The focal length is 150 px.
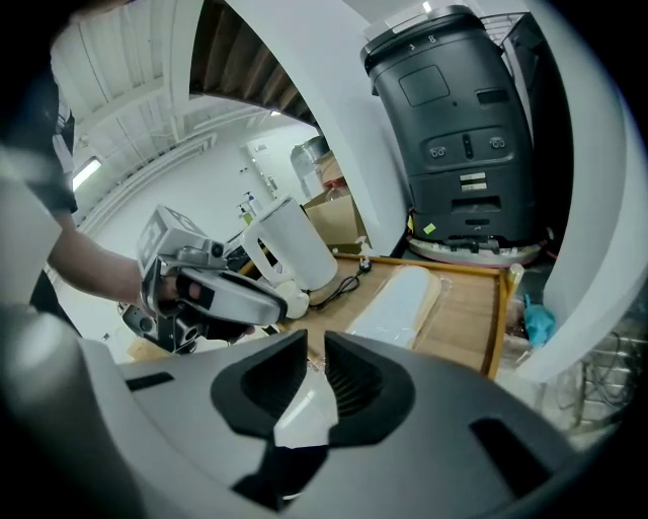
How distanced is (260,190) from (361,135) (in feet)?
7.803

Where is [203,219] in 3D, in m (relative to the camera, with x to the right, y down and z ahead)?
(-1.780, -0.600, 1.974)

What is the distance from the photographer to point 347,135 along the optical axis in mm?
504

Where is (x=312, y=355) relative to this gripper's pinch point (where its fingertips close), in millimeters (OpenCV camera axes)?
(-7, 137, 165)

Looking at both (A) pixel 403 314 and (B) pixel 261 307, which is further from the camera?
(A) pixel 403 314

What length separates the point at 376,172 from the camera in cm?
62.1

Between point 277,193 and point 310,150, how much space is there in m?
1.435

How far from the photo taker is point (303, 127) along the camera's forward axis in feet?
9.081

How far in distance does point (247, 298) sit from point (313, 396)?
221 millimetres

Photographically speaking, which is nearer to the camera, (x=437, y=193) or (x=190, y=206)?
(x=437, y=193)

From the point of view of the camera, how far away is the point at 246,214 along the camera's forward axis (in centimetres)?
89.9

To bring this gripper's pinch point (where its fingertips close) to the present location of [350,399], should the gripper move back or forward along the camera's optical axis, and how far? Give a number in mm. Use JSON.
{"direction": "back", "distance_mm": 31}

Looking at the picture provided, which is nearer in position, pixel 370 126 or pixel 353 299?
pixel 353 299

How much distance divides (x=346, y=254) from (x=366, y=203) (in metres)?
0.318

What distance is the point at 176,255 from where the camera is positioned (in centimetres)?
12.1

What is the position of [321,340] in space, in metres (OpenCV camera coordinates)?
(0.004, 0.169, 0.295)

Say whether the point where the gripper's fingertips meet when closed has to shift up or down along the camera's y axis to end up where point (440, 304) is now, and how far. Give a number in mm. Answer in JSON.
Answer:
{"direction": "down", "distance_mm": 25}

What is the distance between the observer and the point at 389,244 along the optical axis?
2.391 ft

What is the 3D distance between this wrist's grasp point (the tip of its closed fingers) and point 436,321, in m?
0.218

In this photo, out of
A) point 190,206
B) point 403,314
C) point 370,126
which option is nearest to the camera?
point 403,314

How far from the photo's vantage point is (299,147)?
1.447 meters

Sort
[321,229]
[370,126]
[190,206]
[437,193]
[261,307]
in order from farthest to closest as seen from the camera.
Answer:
1. [190,206]
2. [321,229]
3. [370,126]
4. [437,193]
5. [261,307]

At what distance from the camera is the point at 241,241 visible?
1.006 feet

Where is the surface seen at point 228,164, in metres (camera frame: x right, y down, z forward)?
(-1.524, -1.575, 2.103)

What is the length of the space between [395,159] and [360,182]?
368 millimetres

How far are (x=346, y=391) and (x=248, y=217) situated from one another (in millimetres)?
1012

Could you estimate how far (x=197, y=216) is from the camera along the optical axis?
75.72 inches
